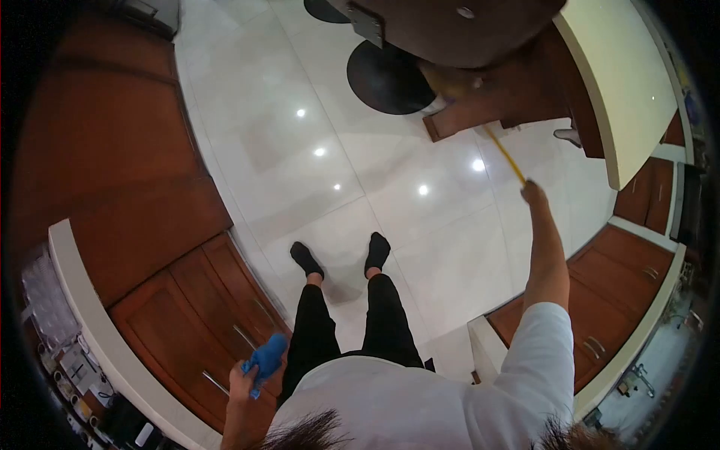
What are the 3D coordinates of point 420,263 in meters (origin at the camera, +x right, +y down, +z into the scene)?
(0.292, 0.185, 1.145)

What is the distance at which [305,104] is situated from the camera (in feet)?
3.027

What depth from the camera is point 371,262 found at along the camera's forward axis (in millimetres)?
1113

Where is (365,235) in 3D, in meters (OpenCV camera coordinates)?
(0.010, 0.038, 1.079)

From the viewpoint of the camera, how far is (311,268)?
109.4 cm

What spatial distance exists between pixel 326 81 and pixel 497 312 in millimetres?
1609

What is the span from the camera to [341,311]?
3.976 ft

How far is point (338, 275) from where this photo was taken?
1123 millimetres

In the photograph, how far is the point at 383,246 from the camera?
3.585 ft

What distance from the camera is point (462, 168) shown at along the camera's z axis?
3.307ft

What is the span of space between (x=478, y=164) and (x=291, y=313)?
1261 mm

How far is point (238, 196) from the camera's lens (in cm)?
102.4

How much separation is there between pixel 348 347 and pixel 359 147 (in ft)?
3.682

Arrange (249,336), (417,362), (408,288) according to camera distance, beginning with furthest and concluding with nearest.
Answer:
(408,288) > (249,336) > (417,362)

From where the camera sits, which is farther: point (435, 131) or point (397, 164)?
point (397, 164)

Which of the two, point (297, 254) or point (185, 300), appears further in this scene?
point (297, 254)

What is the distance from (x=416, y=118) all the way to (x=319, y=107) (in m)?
0.441

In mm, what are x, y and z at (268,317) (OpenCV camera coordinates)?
(-463, 441, 1006)

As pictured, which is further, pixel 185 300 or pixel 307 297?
pixel 307 297

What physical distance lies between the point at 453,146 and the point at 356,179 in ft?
1.591

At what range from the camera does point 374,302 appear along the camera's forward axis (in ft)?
2.704

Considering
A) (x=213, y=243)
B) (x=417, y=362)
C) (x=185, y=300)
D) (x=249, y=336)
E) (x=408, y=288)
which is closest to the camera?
(x=417, y=362)

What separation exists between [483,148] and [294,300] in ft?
4.083
